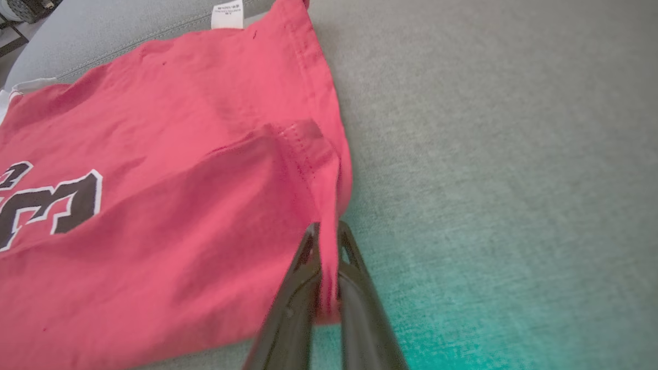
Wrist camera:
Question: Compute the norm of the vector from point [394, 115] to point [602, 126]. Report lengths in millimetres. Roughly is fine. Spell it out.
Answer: ninety-three millimetres

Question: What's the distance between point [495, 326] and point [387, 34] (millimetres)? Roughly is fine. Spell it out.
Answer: one hundred eighty-three millimetres

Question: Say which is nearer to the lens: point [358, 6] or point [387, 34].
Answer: point [387, 34]

